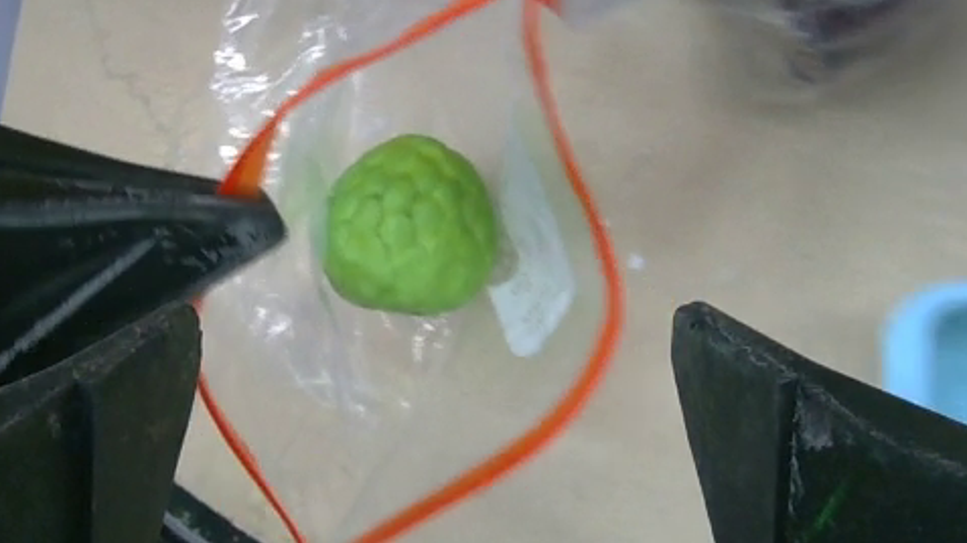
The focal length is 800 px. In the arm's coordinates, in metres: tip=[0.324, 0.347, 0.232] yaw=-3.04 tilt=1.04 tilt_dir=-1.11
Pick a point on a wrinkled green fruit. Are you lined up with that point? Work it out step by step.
Wrinkled green fruit: pixel (412, 246)
Where the gripper would land, going straight down: (703, 292)
Offset right in the picture ≈ -0.086 m
Offset up in the picture ≈ 0.019 m
Picture right, in the arm's axes = (cos(yaw), sin(yaw)) = (cos(-3.04), sin(-3.04)) = (-0.995, -0.101)
Picture up, in the arm's axes = (-sin(yaw), cos(yaw)) = (0.101, -0.995)
Move = offset right × picture right + offset up × picture up = -0.086 × (-0.995, -0.101) + 0.019 × (0.101, -0.995) = (0.087, -0.010) m
Target = tip + move = (0.324, 0.347) + (0.087, -0.010) = (0.411, 0.337) m
Distance to move = √(0.087² + (-0.010)²) = 0.088 m
Lined up (within 0.02 m)? 0.088 ≥ 0.02, so no
